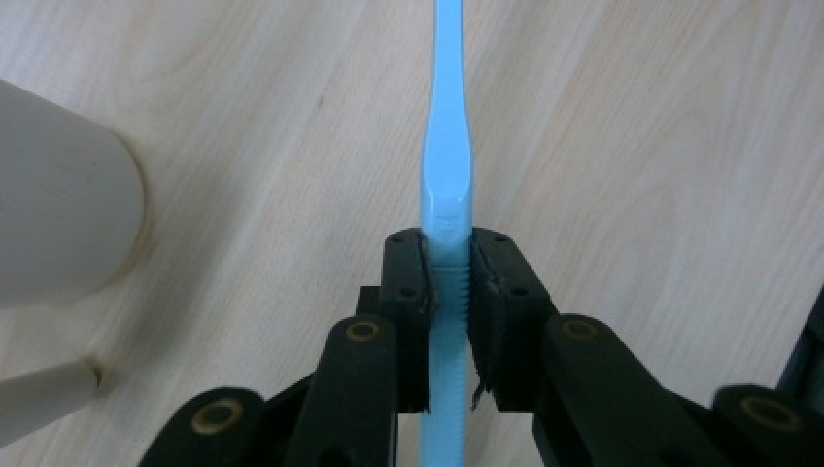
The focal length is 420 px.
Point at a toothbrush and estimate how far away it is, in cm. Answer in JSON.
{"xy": [446, 176], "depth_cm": 9.2}
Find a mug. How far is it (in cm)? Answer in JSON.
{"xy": [59, 224], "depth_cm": 12.0}
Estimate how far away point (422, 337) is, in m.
0.07
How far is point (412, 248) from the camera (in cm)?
9.3
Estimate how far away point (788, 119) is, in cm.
15.2
